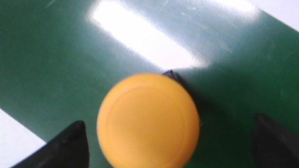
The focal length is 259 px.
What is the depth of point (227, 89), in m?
0.165
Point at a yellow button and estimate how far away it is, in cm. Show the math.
Pixel: (149, 126)
Endpoints: (97, 127), (200, 127)
Span in pixels = 200 − 97 = 103 px
True span ≈ 4.1 cm
Depth = focal length × true span / span in pixels = 259 × 4.1 / 103 = 10.3 cm
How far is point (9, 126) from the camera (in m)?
0.252
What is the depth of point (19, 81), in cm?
17.9
